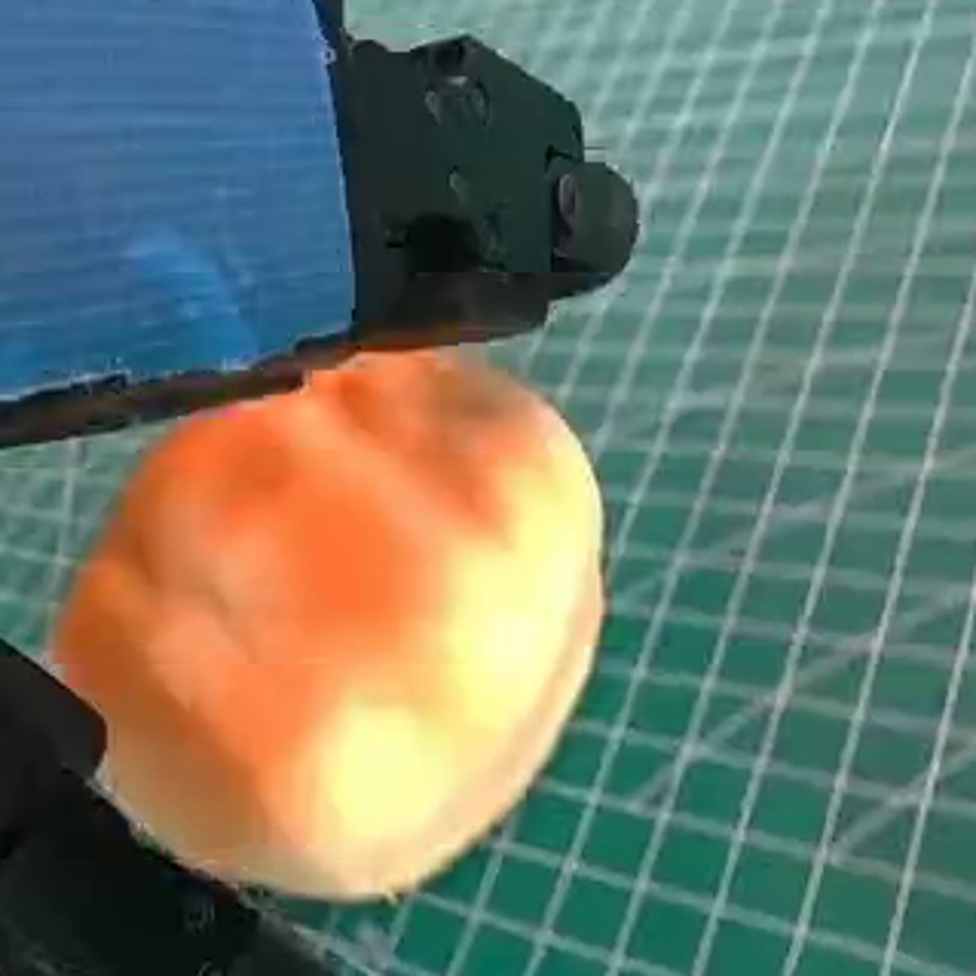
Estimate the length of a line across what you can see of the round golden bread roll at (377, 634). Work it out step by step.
Actual size ≈ 6.4 cm
Edge pixels: (116, 504), (562, 727)
Size in the image = √((562 − 116)² + (727 − 504)²) = 499 px
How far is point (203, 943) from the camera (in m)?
0.100
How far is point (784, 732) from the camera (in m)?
0.153
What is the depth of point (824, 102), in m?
0.216
